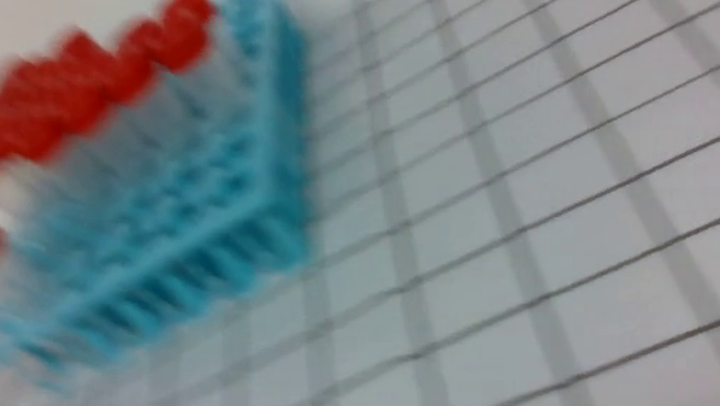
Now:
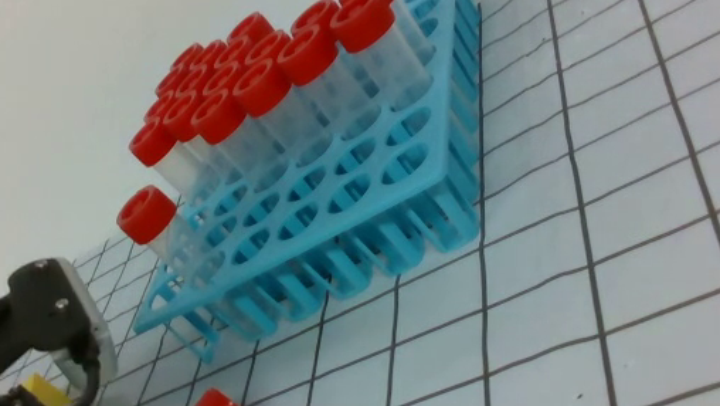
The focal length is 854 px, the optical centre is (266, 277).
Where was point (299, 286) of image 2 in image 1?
[138, 311]
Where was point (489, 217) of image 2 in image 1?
[316, 239]
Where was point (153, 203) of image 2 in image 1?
out of view
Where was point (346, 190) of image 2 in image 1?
[177, 214]
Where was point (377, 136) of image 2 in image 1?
[205, 160]
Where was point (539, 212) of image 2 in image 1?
[365, 233]
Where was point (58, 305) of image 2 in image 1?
moved
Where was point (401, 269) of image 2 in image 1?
[238, 291]
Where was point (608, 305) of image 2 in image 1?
[426, 324]
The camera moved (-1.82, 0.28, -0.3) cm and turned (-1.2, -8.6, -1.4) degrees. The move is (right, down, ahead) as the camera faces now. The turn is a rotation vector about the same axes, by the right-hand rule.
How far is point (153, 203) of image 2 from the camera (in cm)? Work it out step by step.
Match in image 1: out of view, so can't triangulate
Depth ~ 43.6 cm
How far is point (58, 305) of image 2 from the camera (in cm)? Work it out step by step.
Match in image 1: it moved, so can't triangulate
Depth ~ 37.2 cm
